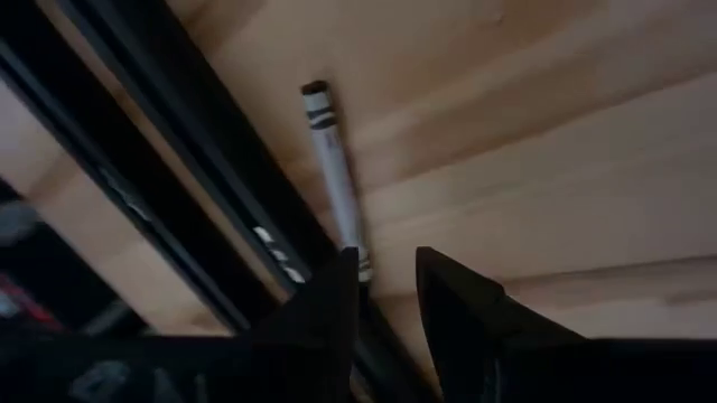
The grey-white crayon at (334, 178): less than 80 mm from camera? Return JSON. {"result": false}
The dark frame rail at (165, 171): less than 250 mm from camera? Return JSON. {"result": true}
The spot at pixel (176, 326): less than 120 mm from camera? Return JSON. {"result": false}
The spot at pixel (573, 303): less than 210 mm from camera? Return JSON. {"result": true}
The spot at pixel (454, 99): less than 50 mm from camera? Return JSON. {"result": false}
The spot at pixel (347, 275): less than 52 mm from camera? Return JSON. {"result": false}
